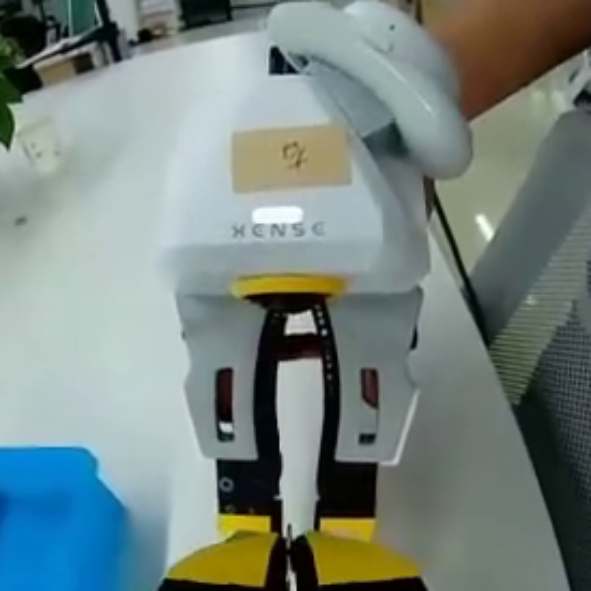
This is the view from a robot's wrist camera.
**Question:** length the tan handwritten sticker please
Options: 1.2cm | 2.4cm
**Answer:** 2.4cm

**Question:** what is distance of the tan handwritten sticker to the camera
Options: 2.3cm | 9.0cm | 4.5cm | 17.8cm
**Answer:** 9.0cm

